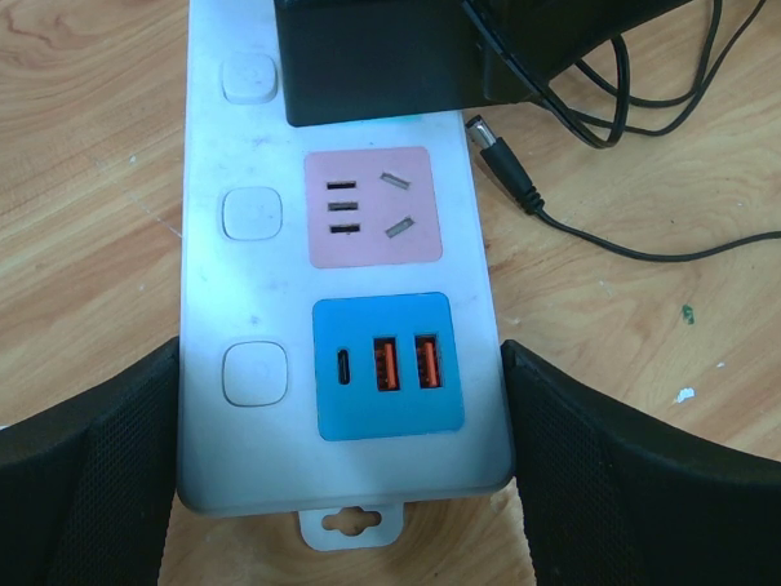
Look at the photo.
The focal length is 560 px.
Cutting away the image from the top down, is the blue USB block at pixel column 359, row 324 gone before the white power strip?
yes
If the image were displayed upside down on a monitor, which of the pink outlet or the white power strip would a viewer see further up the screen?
the white power strip
